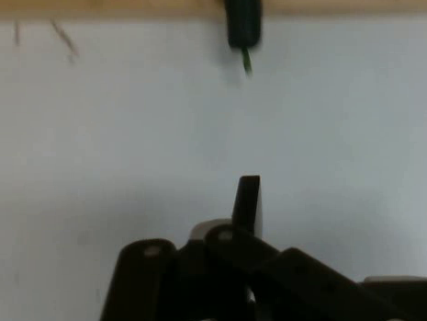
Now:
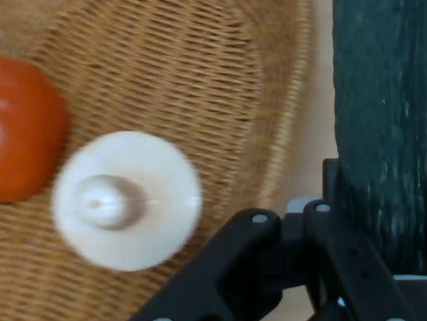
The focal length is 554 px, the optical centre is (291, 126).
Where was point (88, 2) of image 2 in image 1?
out of view
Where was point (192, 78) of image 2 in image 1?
out of view
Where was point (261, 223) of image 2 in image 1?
on the gripper
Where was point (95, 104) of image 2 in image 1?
out of view
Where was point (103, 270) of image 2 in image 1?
out of view
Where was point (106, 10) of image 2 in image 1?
out of view
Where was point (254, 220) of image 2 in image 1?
on the gripper
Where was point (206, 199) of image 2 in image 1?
out of view
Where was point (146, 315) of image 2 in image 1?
on the gripper
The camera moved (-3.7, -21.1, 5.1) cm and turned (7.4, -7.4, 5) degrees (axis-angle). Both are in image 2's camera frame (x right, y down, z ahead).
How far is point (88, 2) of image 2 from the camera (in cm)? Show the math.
Match in image 1: out of view, so can't triangulate
Estimated depth ≈ 37.9 cm
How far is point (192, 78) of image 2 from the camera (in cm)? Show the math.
Match in image 1: out of view, so can't triangulate
Estimated depth ≈ 35.7 cm
